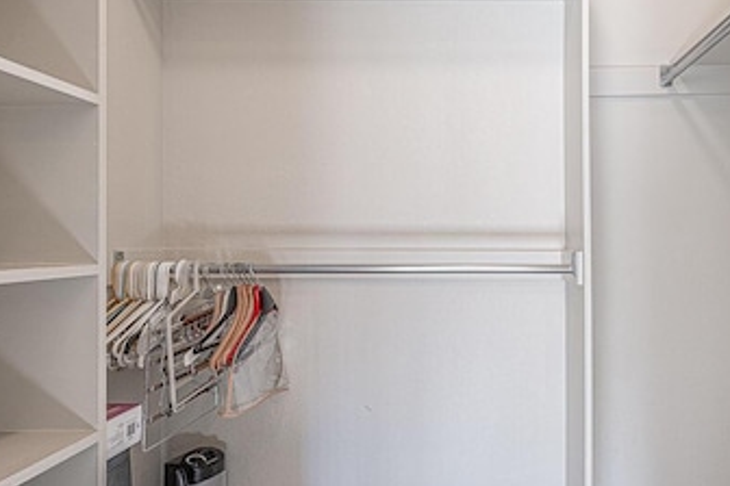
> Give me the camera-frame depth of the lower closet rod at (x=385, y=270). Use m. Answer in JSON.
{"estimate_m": 2.20}
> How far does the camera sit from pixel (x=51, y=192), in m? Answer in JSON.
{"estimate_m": 1.61}
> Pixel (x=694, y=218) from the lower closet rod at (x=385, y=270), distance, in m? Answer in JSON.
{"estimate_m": 1.07}
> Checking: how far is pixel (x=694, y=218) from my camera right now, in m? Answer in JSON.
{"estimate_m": 2.42}
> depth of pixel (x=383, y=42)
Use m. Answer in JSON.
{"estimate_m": 2.42}
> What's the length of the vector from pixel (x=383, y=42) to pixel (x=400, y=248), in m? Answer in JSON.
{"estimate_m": 0.71}
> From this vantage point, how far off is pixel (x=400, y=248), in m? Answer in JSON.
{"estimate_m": 2.42}
